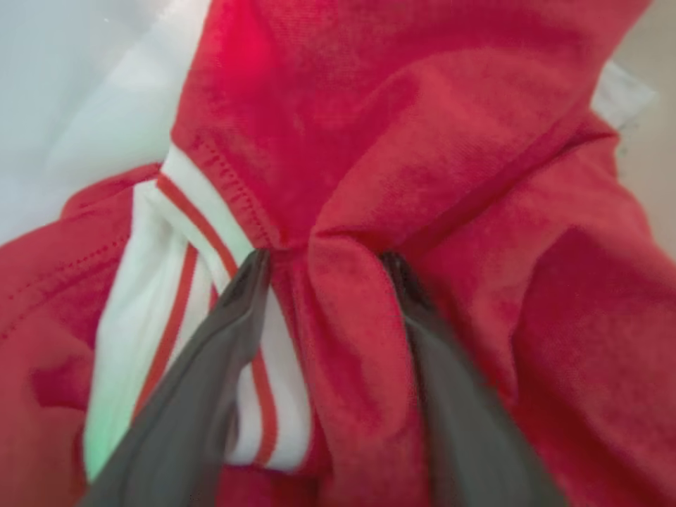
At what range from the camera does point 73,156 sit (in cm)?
9.4

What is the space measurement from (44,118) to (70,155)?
0.038ft

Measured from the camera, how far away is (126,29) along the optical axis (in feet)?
0.298

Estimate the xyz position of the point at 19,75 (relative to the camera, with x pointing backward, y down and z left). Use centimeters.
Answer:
(-8.3, -4.9, 8.7)

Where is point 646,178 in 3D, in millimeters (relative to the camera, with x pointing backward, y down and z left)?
(-88, -19, -79)

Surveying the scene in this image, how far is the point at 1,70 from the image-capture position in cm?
8.0

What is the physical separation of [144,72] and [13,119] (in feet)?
0.125

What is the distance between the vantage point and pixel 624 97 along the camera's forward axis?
9.2 cm

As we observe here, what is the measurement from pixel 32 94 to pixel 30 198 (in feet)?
0.096

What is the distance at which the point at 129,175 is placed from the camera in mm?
98

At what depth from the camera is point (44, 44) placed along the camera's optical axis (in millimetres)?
84

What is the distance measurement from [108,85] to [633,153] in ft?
0.484

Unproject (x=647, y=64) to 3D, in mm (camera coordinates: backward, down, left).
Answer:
(-88, -49, -81)

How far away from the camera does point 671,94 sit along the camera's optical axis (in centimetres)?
8.5

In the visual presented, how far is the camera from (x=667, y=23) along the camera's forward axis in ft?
0.267

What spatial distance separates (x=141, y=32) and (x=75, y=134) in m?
0.036

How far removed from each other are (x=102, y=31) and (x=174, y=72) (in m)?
0.022

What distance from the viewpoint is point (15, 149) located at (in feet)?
0.285
